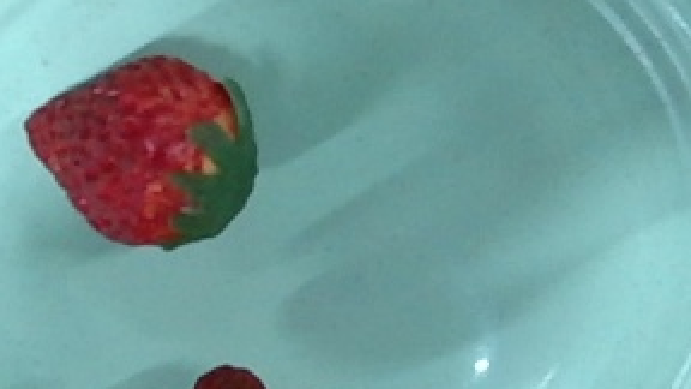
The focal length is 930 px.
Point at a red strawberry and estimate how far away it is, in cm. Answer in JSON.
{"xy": [147, 145], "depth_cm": 14.1}
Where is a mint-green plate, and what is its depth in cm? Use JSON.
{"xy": [548, 229], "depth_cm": 18.3}
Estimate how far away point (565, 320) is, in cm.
19.1
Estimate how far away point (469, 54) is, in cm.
16.9
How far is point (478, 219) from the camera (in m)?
0.182
